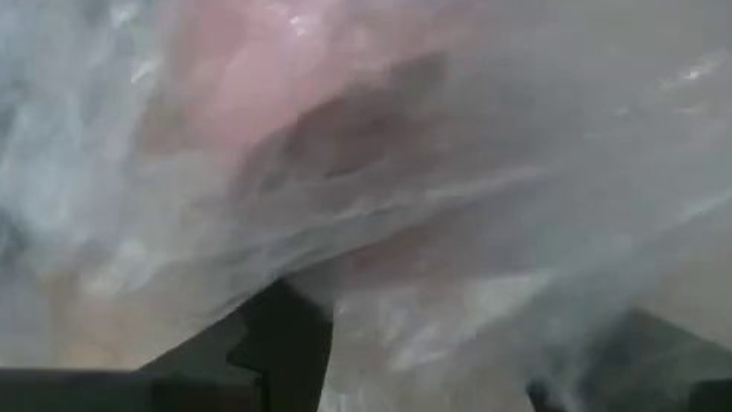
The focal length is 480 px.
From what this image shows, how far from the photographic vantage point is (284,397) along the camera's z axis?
0.065 meters

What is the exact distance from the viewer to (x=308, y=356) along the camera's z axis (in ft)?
0.253

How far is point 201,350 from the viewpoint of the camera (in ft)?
0.203

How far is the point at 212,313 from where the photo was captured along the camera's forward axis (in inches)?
4.54

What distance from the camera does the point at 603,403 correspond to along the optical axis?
0.223ft

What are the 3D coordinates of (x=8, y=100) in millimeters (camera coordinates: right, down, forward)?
(-108, -32, 143)

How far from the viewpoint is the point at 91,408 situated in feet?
0.115

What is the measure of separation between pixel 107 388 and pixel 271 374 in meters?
0.027

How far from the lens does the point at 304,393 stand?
0.250 feet

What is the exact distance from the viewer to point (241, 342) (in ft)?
0.210

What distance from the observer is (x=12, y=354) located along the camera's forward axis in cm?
13.4

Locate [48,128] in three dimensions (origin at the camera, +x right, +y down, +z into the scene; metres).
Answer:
(-0.093, -0.023, 0.139)

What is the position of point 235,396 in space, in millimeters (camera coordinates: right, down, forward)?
(-13, 19, 48)

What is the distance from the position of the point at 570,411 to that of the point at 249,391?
0.052m
